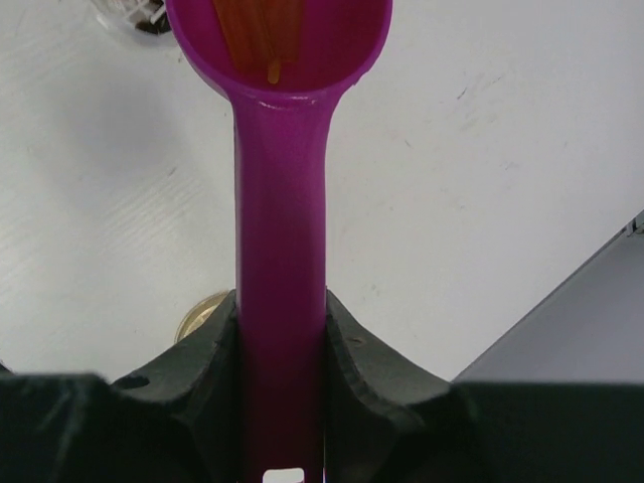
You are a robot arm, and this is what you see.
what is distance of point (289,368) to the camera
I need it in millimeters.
105 millimeters.
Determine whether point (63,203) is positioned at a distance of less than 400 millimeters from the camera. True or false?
true
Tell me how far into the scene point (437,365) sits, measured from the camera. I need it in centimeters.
Depth: 49.9 centimeters.
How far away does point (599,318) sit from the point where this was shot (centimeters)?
Roughly 58.4 centimeters.
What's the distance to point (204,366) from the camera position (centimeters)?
Close to 8.0 centimeters.
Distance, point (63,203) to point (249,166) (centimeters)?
Close to 22.3 centimeters.
